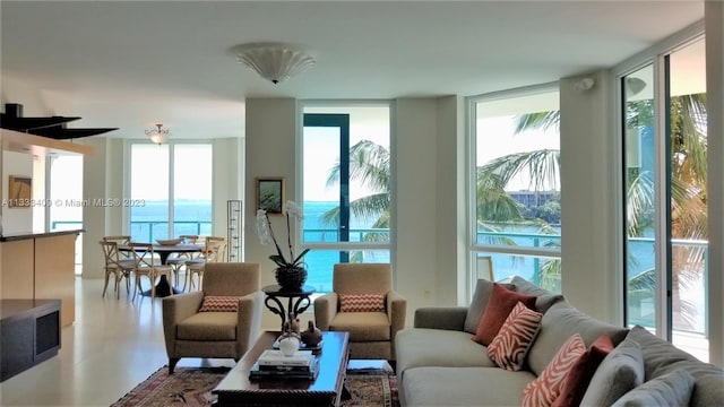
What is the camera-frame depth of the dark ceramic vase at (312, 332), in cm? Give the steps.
Opposite edges: (311, 320), (311, 347)
Actual span parallel to the image plane: about 18.1 cm
Span in the image = 347 - 320 = 27 px
Focal length: about 480 px
Distance from the camera = focal length * actual span / span in the image = 480 * 18.1 / 27 = 321.8 cm
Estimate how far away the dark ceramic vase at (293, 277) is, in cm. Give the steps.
Opposite edges: (275, 278), (306, 278)
Actual span parallel to the image plane: about 24.0 cm
Span in the image = 306 - 275 = 31 px
Distance from the camera = focal length * actual span / span in the image = 480 * 24.0 / 31 = 371.6 cm
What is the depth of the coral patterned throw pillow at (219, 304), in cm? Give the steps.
Opposite edges: (201, 304), (238, 304)
Actual span parallel to the image plane: about 34.3 cm
Span in the image = 238 - 201 = 37 px
Distance from the camera = focal length * actual span / span in the image = 480 * 34.3 / 37 = 445.0 cm
